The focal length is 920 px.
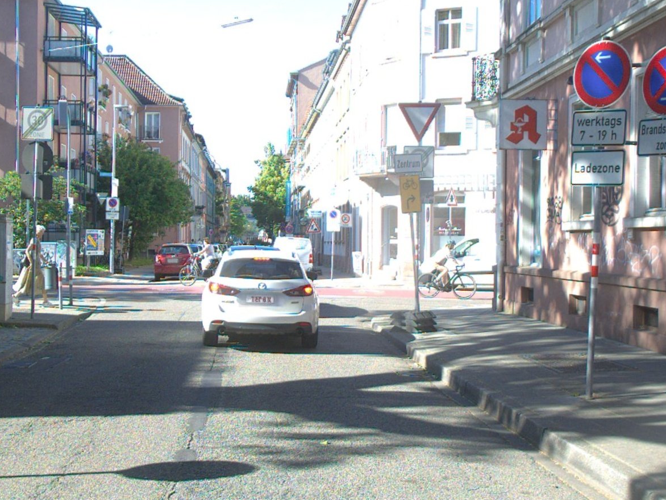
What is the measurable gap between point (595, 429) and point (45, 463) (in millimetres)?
4257

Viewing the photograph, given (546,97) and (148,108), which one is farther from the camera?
(148,108)

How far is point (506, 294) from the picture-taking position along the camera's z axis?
19.2m

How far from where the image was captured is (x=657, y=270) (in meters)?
12.2

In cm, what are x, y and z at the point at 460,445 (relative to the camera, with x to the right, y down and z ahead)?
(103, 150, 749)

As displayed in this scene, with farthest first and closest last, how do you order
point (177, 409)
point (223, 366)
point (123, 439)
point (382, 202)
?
point (382, 202)
point (223, 366)
point (177, 409)
point (123, 439)

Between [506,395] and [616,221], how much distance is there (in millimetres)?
5306

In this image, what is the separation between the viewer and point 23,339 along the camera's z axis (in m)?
14.7

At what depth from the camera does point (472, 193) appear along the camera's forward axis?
1464 inches

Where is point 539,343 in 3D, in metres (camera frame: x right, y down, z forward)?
(2.90, 1.25, 13.12)

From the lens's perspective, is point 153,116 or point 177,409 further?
point 153,116

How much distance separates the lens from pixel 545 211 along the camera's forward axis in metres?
16.8

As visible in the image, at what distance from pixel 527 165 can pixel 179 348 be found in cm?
804

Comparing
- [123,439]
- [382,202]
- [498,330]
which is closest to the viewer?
[123,439]

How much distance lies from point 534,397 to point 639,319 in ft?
13.8

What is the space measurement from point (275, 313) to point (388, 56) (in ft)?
87.4

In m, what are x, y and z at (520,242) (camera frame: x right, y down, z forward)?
(3.68, -0.14, 18.27)

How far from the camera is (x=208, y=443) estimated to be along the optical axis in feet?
23.6

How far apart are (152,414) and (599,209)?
837 cm

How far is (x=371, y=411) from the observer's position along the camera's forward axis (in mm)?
8973

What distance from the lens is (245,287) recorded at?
13.5 m

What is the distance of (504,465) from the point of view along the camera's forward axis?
688cm

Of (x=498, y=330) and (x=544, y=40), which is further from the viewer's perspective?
(x=544, y=40)
